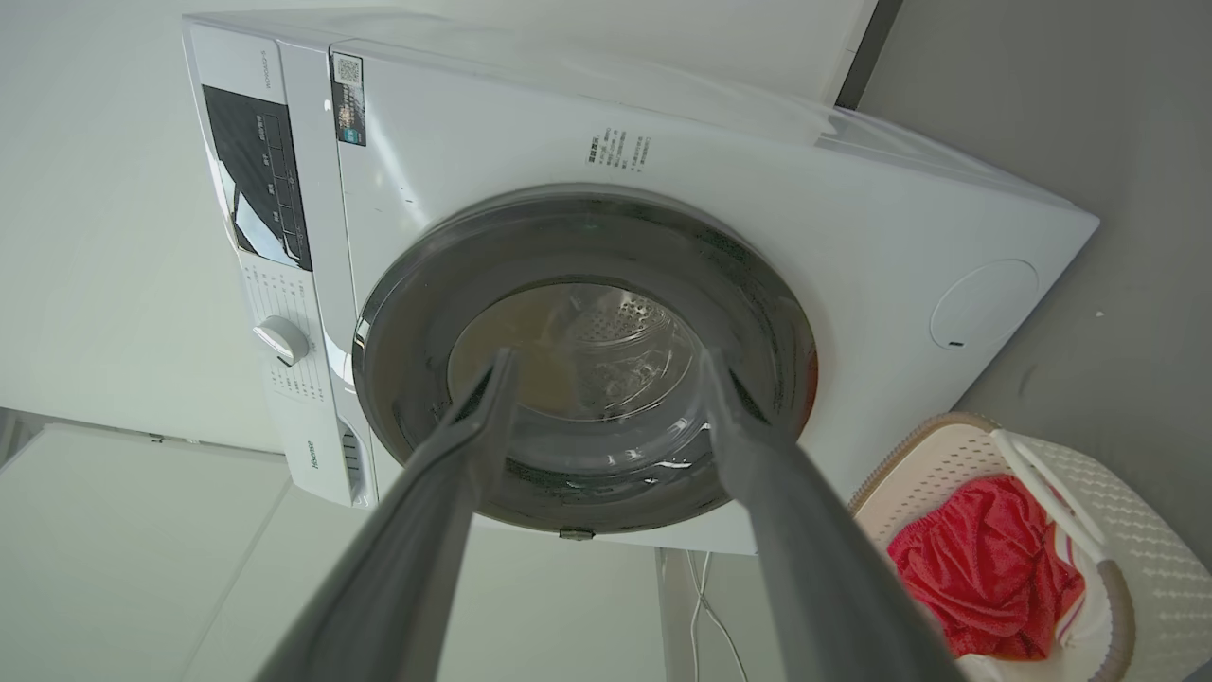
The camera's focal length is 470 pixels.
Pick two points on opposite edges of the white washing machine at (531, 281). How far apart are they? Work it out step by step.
Physical span ~ 82.2 cm
Opposite edges: (230, 238), (999, 348)
Apparent span = sqrt((999 - 230)**2 + (348 - 238)**2) = 777 px
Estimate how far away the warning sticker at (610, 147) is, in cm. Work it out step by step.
Physical span ~ 4.9 cm
Opposite edges: (589, 144), (648, 153)
Apparent span = sqrt((648 - 589)**2 + (153 - 144)**2) = 60 px
Depth = focal length * physical span / apparent span = 470 * 4.9 / 60 = 38.4 cm
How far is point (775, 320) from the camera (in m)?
0.438
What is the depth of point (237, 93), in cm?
36.7
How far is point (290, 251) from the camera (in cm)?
44.8
